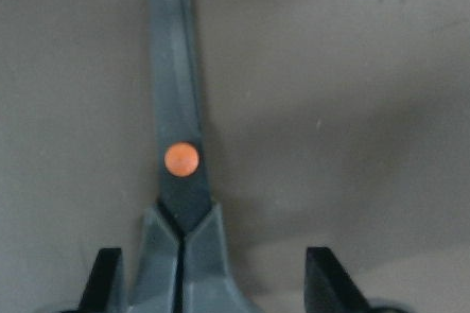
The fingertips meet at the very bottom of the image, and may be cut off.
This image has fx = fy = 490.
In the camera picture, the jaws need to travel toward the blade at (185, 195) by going up.
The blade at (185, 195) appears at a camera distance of six inches.
